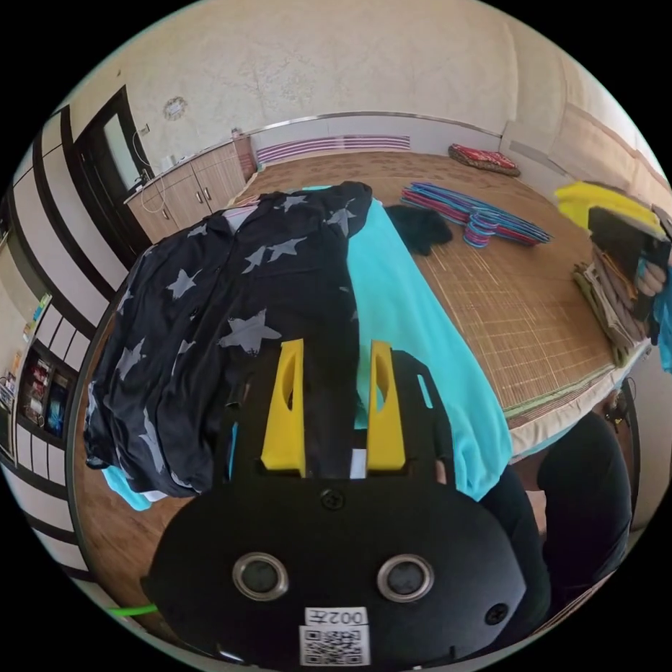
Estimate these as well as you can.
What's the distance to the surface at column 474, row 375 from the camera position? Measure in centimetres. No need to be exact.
25 centimetres

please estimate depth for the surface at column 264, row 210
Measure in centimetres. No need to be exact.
42 centimetres

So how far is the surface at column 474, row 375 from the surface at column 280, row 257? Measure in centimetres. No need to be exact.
36 centimetres

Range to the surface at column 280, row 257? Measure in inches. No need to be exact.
13 inches

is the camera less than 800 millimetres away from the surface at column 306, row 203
yes

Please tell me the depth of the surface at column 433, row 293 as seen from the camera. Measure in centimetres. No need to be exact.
36 centimetres

